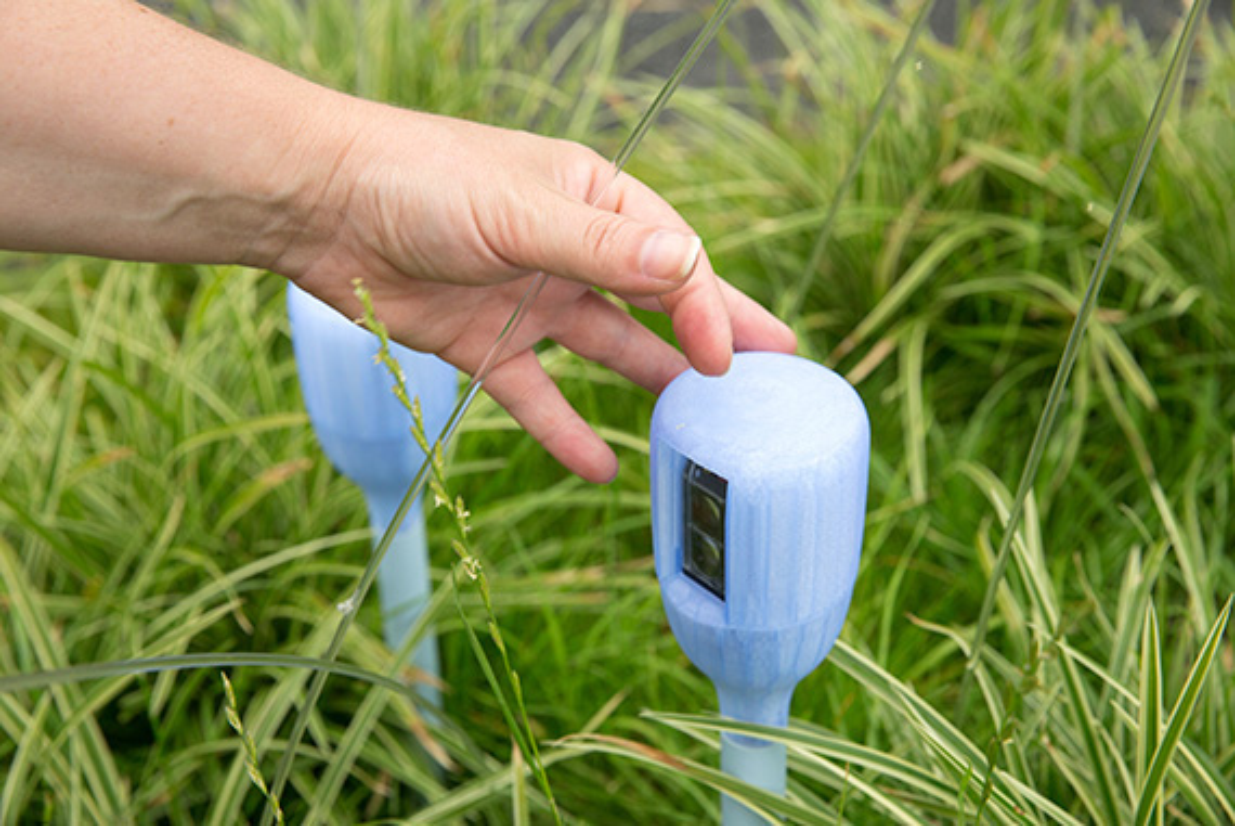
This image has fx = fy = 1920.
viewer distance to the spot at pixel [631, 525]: 38 inches.
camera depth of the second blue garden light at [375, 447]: 30 inches.
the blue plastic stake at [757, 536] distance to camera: 24 inches.
